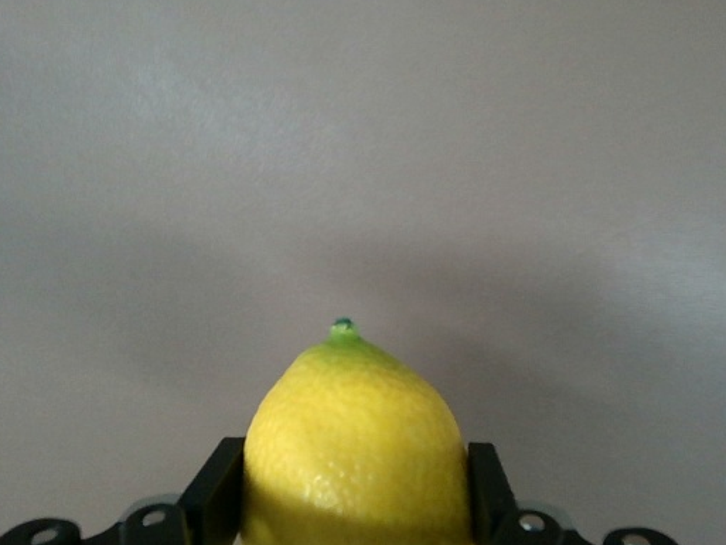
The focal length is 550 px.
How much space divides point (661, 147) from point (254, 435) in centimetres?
25.7

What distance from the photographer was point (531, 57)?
28.2 centimetres

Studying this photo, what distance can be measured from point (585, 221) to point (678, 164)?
0.058 meters

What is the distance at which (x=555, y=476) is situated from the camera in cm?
30.9

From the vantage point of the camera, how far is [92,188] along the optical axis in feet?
0.982

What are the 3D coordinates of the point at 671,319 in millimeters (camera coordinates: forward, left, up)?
(295, -172, -26)

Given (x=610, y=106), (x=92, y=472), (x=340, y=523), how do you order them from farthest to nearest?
1. (x=92, y=472)
2. (x=610, y=106)
3. (x=340, y=523)

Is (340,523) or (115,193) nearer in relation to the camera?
(340,523)

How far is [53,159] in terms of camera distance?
29.8 centimetres

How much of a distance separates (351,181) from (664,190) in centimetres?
16.9

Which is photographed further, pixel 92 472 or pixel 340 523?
pixel 92 472

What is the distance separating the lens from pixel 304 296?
30.2 centimetres

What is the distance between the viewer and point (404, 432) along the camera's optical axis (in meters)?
0.141

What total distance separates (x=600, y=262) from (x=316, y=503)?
0.223 meters

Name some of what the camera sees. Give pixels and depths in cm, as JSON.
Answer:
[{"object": "lemon", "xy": [355, 474], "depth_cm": 13.3}]

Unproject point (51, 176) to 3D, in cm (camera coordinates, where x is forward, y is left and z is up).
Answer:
(29.9, 16.5, 5.1)

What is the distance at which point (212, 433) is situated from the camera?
12.35 inches

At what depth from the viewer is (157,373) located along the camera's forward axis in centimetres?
31.1
